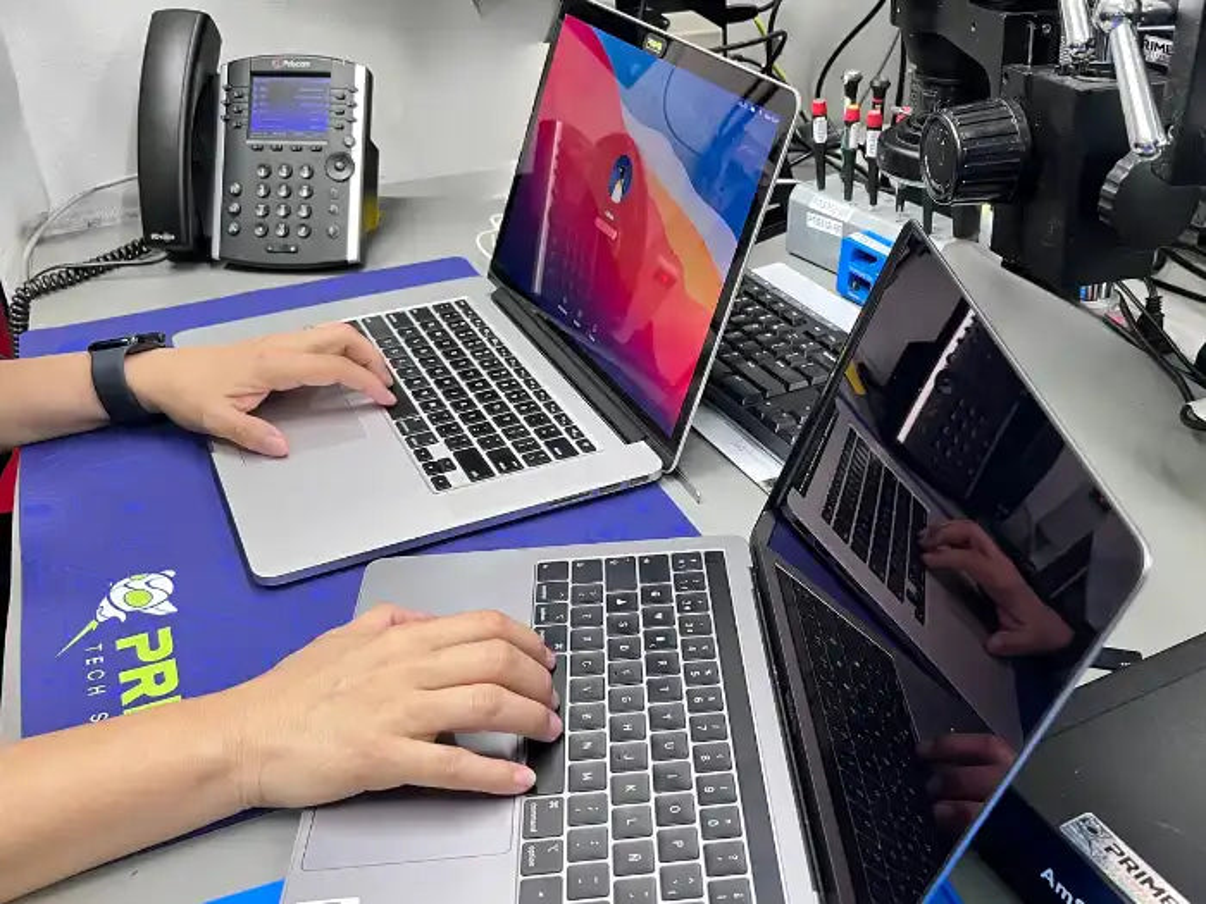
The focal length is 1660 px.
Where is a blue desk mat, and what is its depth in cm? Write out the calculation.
Position in the image: (181, 543)
Edge pixels: (26, 594), (662, 491)
Size in the image = sqrt((662 - 26)^2 + (594 - 491)^2) = 644 px
Actual size ≈ 41.4 cm
Distance from the camera = focal length * actual size / size in the image = 1660 * 41.4 / 644 = 106.7 cm
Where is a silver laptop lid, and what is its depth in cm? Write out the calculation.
Position in the image: (977, 546)
Edge pixels: (915, 897), (941, 257)
Size in the image = sqrt((941 - 915)^2 + (897 - 257)^2) = 641 px
Actual size ≈ 31.2 cm
Distance from the camera = focal length * actual size / size in the image = 1660 * 31.2 / 641 = 80.8 cm
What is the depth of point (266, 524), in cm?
109.9
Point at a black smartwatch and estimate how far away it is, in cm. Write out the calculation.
Position in the image: (116, 374)
Edge pixels: (114, 422), (126, 336)
Size in the image = sqrt((126 - 114)^2 + (422 - 336)^2) = 87 px
Actual size ≈ 6.4 cm
Distance from the camera = focal length * actual size / size in the image = 1660 * 6.4 / 87 = 122.1 cm
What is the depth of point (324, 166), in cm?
153.2
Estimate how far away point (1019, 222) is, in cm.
113.7
